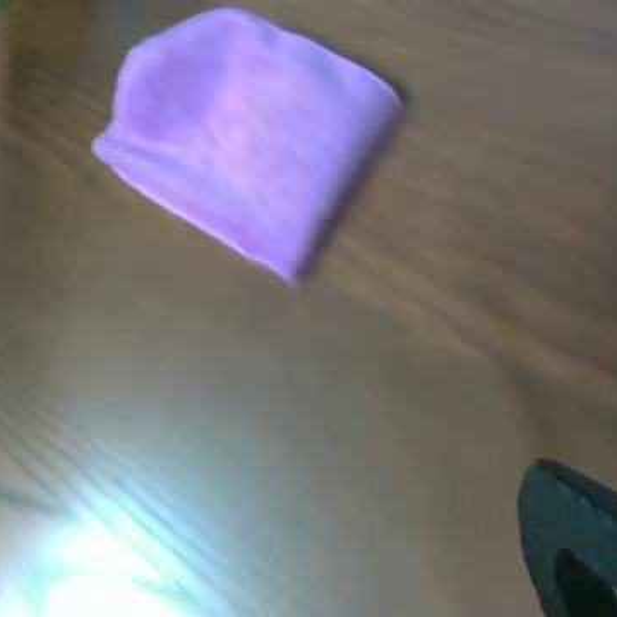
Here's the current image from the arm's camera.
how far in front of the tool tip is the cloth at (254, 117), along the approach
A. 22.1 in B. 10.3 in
B. 10.3 in
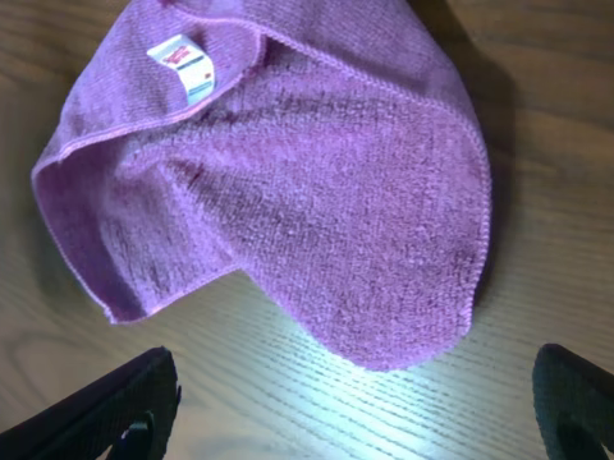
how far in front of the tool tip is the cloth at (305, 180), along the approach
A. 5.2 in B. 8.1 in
A. 5.2 in
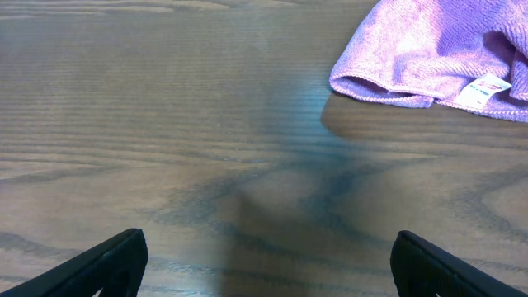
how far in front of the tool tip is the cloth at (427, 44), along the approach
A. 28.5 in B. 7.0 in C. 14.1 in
B. 7.0 in
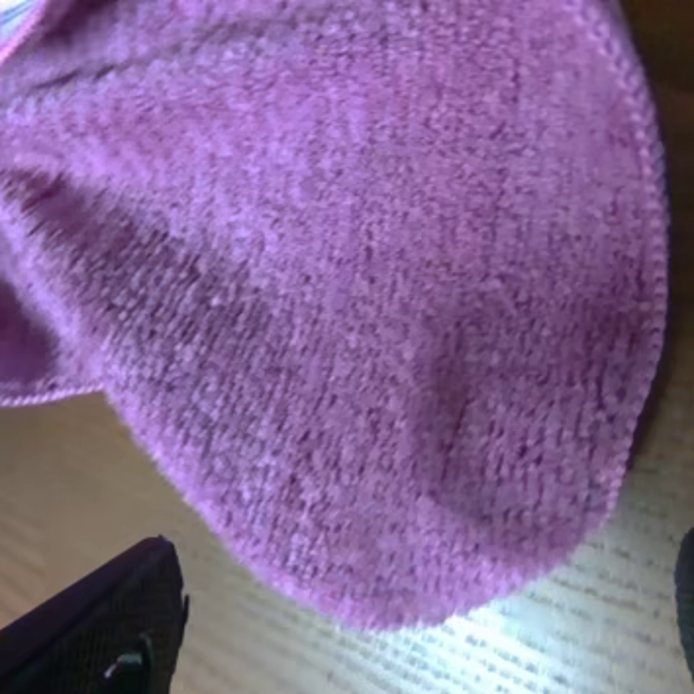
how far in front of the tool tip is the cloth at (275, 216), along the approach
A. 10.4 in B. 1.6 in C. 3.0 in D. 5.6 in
C. 3.0 in
